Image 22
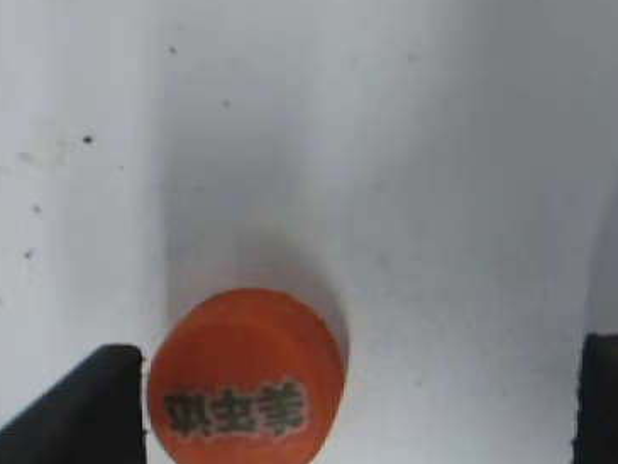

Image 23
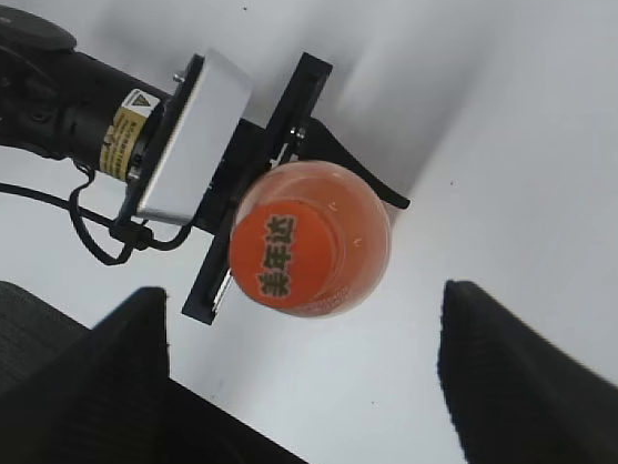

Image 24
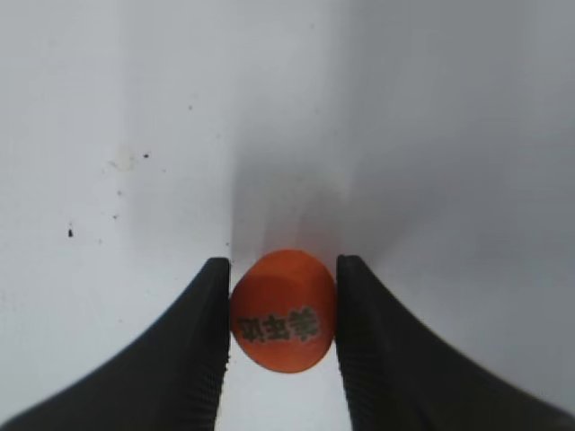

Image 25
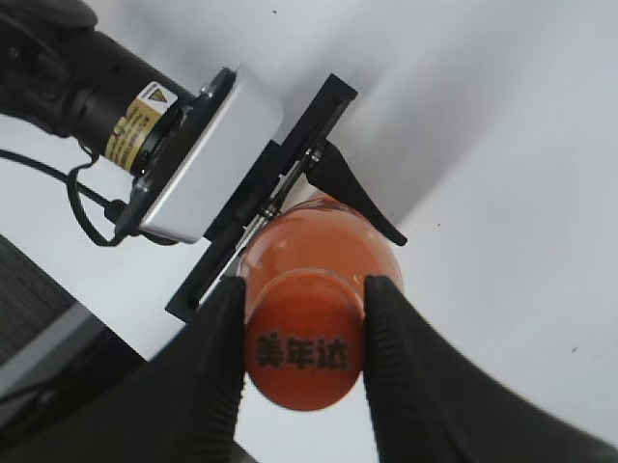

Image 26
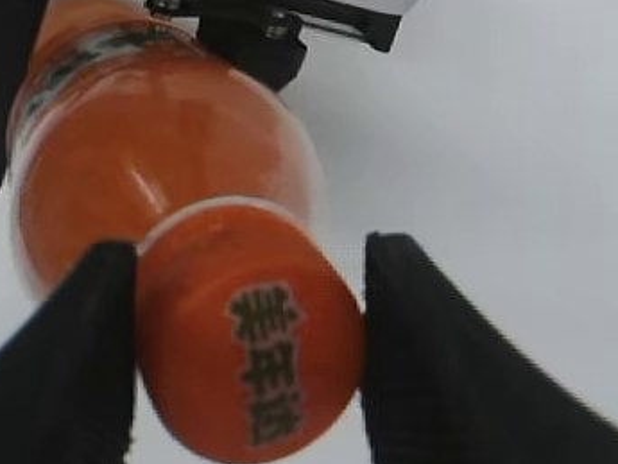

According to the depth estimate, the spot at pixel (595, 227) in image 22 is 12 centimetres from the camera.
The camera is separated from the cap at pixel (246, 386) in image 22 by 12 centimetres.
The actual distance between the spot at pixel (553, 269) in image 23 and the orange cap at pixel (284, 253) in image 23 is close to 28 centimetres.
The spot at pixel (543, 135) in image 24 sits 11 centimetres from the camera.
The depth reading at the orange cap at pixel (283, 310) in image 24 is 11 centimetres.
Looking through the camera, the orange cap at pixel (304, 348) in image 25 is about 11 centimetres away.
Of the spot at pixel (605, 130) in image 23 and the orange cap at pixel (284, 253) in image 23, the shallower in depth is the orange cap at pixel (284, 253) in image 23.
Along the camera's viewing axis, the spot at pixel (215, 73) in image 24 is 12 centimetres out.
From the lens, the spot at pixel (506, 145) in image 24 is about 11 centimetres away.
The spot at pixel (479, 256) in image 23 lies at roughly 37 centimetres from the camera.
